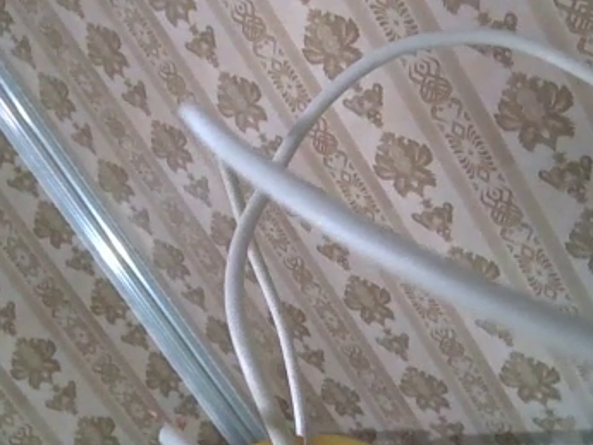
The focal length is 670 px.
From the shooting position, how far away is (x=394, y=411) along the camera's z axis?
2.829ft

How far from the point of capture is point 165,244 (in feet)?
3.083

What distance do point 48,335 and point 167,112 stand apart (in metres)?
0.352

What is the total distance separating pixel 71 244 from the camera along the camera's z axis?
958 mm

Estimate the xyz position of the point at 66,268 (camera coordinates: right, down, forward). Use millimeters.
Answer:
(-324, 65, 943)

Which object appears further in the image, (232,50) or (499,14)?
(232,50)

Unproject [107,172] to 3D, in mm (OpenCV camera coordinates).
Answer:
(-260, -69, 922)

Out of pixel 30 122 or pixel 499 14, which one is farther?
pixel 30 122

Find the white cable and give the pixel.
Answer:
[205, 131]

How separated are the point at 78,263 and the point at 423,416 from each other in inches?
20.39

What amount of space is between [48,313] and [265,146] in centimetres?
40.3

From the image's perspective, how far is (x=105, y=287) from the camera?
977 millimetres

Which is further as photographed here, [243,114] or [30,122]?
[30,122]

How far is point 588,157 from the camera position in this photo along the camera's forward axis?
0.552 metres

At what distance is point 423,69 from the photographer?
59.0 cm

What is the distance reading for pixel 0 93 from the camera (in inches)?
35.83

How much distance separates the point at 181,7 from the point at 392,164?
0.276 metres

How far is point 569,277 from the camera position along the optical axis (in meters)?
0.621
